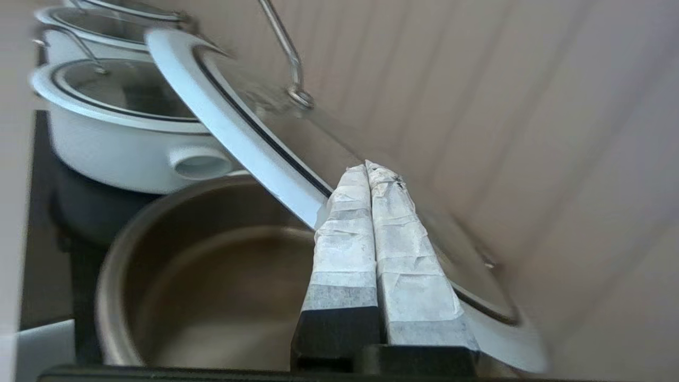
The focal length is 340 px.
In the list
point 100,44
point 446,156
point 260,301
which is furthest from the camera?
point 100,44

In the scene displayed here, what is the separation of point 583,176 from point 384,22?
35.0 cm

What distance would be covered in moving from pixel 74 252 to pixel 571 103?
0.55 metres

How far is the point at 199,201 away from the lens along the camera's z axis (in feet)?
1.21

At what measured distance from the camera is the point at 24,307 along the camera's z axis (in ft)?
1.03

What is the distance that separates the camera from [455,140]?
1.431 feet

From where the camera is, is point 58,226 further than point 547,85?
Yes

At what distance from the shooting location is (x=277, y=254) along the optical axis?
1.398 feet

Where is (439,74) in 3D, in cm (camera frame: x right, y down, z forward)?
(13.0, -16.0, 44.6)

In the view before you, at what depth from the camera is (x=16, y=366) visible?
0.891ft

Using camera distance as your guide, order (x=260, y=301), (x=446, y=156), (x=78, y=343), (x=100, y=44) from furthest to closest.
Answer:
(x=100, y=44), (x=446, y=156), (x=260, y=301), (x=78, y=343)

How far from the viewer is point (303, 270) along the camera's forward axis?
417 mm

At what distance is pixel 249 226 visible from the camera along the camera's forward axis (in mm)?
431

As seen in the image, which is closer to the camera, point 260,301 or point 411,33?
point 260,301

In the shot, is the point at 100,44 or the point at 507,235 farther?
the point at 100,44

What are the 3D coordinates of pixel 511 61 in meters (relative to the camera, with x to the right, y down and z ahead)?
(0.187, -0.147, 0.370)

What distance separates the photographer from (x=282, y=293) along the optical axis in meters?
0.39

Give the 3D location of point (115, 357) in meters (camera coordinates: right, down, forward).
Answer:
(-0.133, 0.096, 0.202)

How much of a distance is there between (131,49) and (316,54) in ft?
1.43

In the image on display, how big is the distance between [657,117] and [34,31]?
1.39 m

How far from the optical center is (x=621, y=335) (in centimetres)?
30.6

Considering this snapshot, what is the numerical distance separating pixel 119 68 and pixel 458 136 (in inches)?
22.18

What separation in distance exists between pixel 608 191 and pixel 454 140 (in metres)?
0.17
